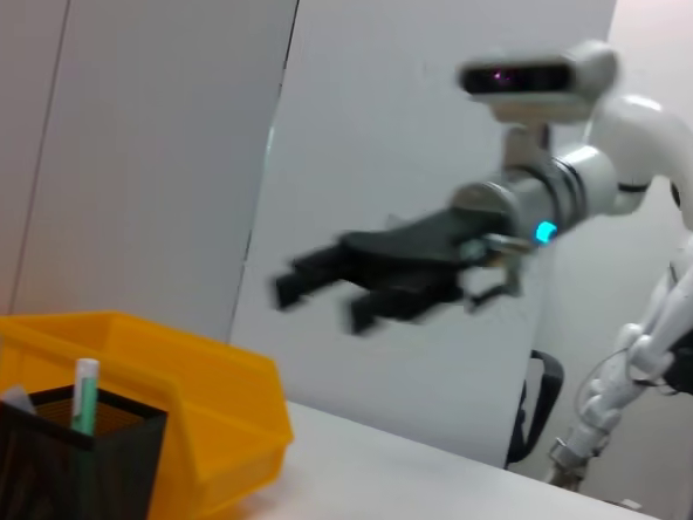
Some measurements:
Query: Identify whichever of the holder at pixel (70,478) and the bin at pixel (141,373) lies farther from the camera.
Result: The bin, it's more distant.
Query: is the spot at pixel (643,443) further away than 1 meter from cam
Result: Yes
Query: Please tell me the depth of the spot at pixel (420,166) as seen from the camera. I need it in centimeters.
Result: Approximately 92.4 centimeters.
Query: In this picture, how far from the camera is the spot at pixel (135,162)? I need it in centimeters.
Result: The spot at pixel (135,162) sits about 71.5 centimeters away.
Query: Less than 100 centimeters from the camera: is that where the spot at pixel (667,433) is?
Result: No
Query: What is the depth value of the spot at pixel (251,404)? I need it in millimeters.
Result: Depth: 618 millimeters.
